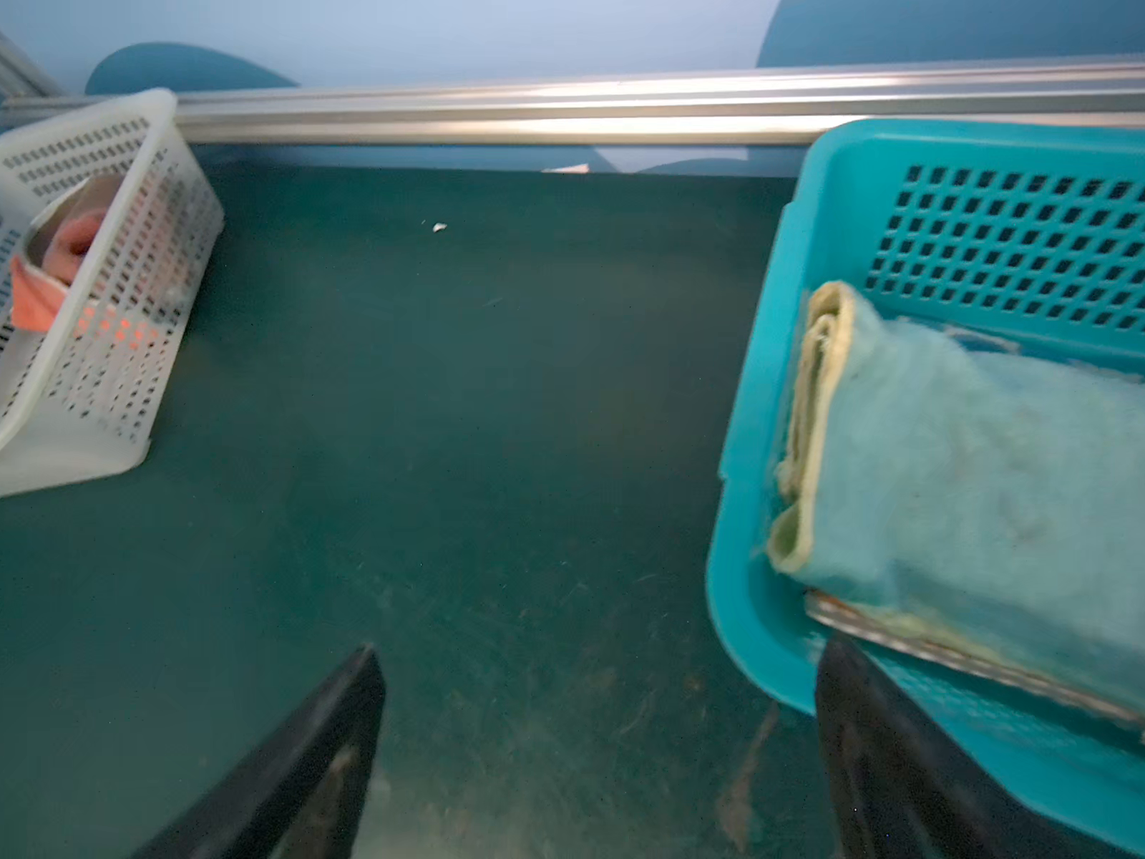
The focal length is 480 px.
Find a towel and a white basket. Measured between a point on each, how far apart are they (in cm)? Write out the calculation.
Towel: pixel (1022, 505), depth ≈ 21.5 cm
White basket: pixel (16, 409), depth ≈ 28.7 cm
Gap across the image ≈ 53.6 cm
Depth gap = 28.7 − 21.5 = 7.2 cm
Distance = √(gap across the image² + depth gap²) = √(53.6² + 7.2²) = 54.1 cm
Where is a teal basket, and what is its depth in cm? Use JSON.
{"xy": [1080, 243], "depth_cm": 24.6}
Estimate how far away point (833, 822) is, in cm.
21.6
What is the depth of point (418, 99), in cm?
38.4
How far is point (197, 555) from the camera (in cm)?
33.7
